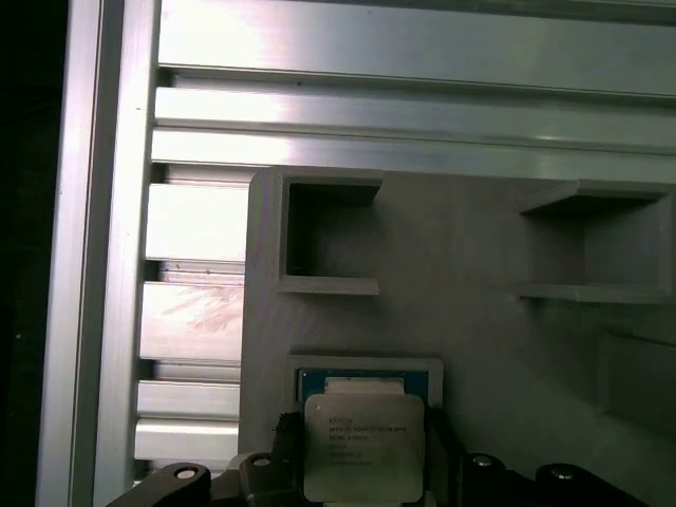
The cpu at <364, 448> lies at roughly 14.7 cm from the camera.
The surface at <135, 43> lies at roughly 17.0 cm from the camera.
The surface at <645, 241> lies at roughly 13.5 cm from the camera.
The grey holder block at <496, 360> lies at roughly 16.5 cm from the camera.
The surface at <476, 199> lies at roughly 16.7 cm from the camera.
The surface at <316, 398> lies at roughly 14.7 cm from the camera.
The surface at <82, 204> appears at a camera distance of 16.7 cm.
